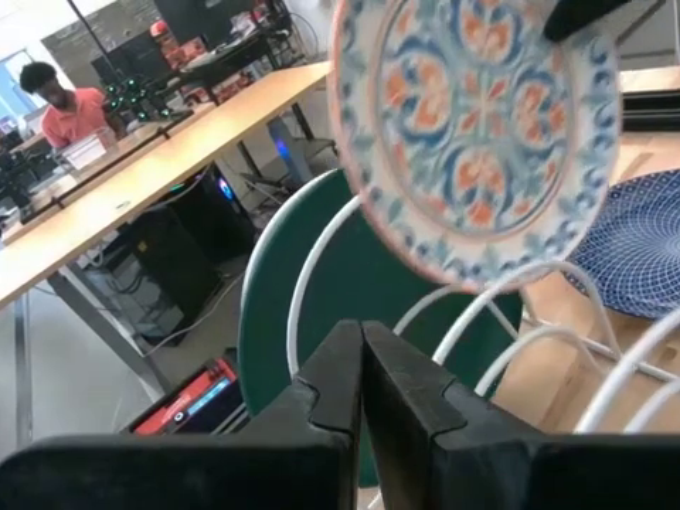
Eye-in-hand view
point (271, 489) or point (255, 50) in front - Point (271, 489)
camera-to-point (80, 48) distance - 290 centimetres
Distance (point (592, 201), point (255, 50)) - 279 centimetres
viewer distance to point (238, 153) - 313 centimetres
